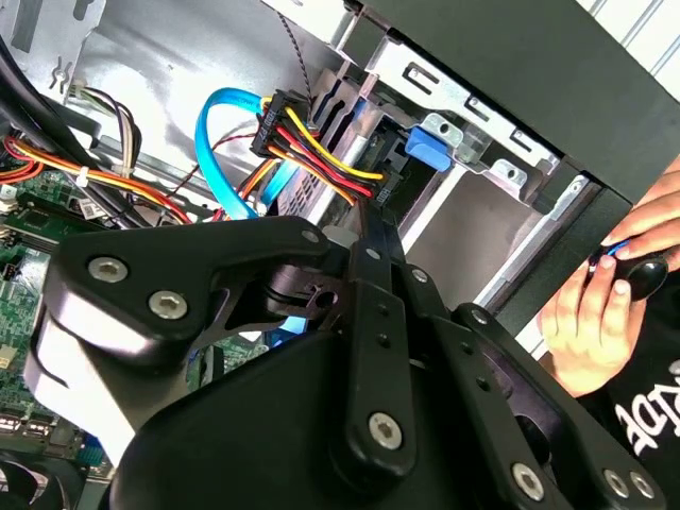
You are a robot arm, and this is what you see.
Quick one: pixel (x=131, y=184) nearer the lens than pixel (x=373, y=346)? nope
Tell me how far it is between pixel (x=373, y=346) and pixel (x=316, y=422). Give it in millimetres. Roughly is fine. 18 mm
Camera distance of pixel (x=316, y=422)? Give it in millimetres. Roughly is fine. 69 mm
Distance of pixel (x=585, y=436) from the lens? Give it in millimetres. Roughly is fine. 87 mm
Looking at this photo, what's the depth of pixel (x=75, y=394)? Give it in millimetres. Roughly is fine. 71 mm
